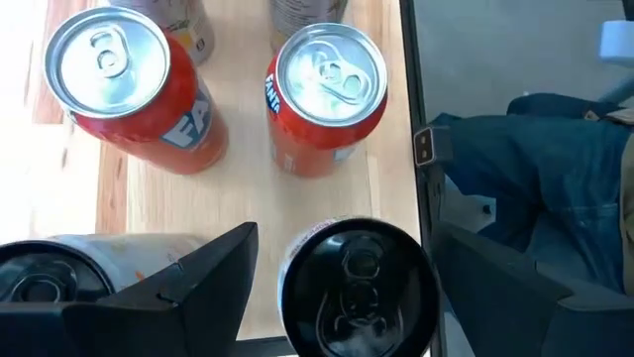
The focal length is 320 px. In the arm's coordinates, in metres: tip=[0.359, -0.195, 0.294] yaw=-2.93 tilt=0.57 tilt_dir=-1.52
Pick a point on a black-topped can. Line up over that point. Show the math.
Black-topped can: pixel (358, 289)
Where the gripper would land: (348, 237)
Offset right in the picture ≈ 0.003 m
Offset up in the picture ≈ -0.017 m
Picture right, in the arm's axes = (cos(yaw), sin(yaw)) = (cos(-2.93), sin(-2.93)) = (-0.978, -0.210)
Picture up, in the arm's axes = (-sin(yaw), cos(yaw)) = (0.210, -0.978)
Move = offset right × picture right + offset up × picture up = 0.003 × (-0.978, -0.210) + (-0.017) × (0.210, -0.978) = (-0.007, 0.016) m
Target = tip + move = (0.359, -0.195) + (-0.007, 0.016) = (0.352, -0.179) m
Distance to move = √((-0.007)² + 0.016²) = 0.017 m
Lined up before moving (within 0.02 m)? 0.017 < 0.02, so yes
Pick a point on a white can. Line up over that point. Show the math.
White can: pixel (185, 20)
Where the gripper would land: (348, 237)
Offset right in the picture ≈ -0.094 m
Offset up in the picture ≈ 0.151 m
Picture right, in the arm's axes = (cos(yaw), sin(yaw)) = (cos(-2.93), sin(-2.93)) = (-0.978, -0.210)
Picture up, in the arm's axes = (-sin(yaw), cos(yaw)) = (0.210, -0.978)
Move = offset right × picture right + offset up × picture up = -0.094 × (-0.978, -0.210) + 0.151 × (0.210, -0.978) = (0.124, -0.128) m
Target = tip + move = (0.359, -0.195) + (0.124, -0.128) = (0.483, -0.323) m
Distance to move = √(0.124² + (-0.128)²) = 0.178 m
Lined up before moving (within 0.02 m)? 0.178 ≥ 0.02, so no
